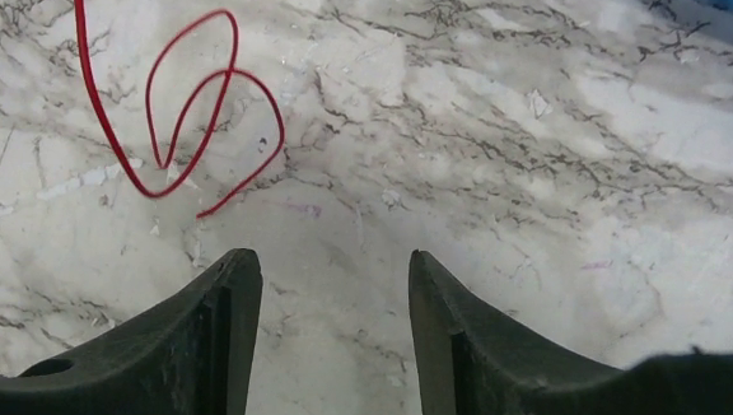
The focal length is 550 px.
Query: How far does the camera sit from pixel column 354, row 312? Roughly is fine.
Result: 0.23 metres
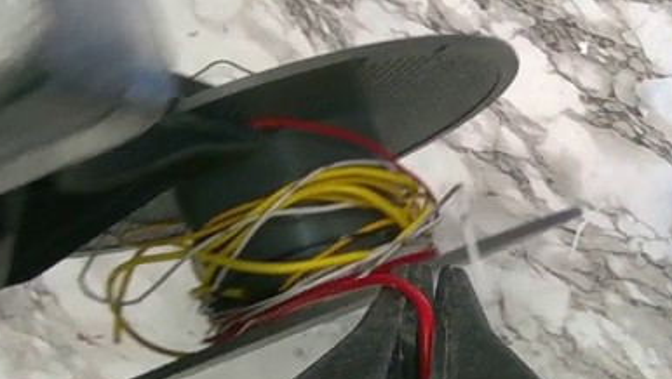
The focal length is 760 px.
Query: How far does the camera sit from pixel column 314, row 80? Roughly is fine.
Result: 0.22 metres
